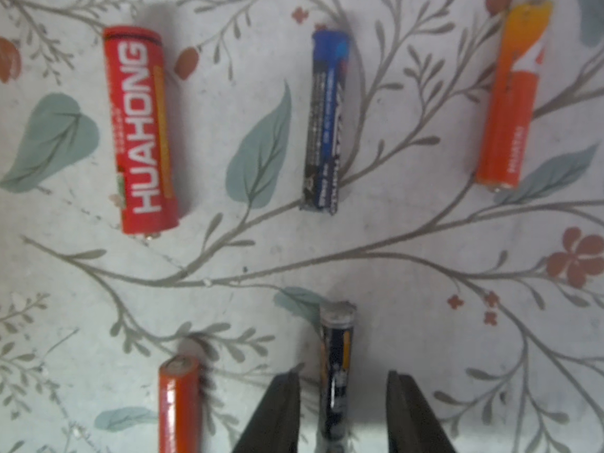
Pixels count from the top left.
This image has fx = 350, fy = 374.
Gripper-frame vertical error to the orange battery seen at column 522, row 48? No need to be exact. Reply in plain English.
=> The up/down move of the end effector in its own frame that lines it up with the orange battery seen at column 522, row 48 is 8 cm up.
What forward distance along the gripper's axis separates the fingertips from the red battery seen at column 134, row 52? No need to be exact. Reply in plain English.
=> The gripper's remaining advance to be level with the red battery seen at column 134, row 52 is 3 cm.
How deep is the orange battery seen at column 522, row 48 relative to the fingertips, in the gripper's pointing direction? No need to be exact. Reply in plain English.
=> Counting only the direction the gripper points, the orange battery seen at column 522, row 48 is ahead of the jaw tips by 3 cm.
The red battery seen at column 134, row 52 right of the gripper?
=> no
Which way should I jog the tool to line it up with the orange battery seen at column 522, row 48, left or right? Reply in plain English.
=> To line up with the orange battery seen at column 522, row 48, the gripper must shift right.
